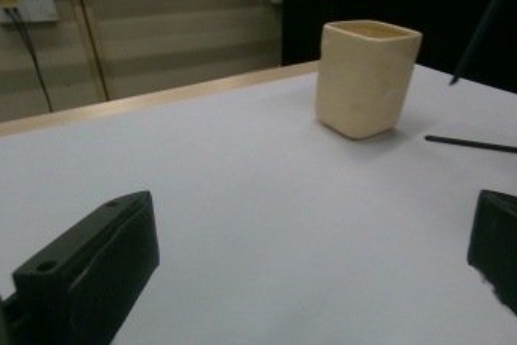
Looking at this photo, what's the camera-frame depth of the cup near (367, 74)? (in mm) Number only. 322
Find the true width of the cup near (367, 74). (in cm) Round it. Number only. 10
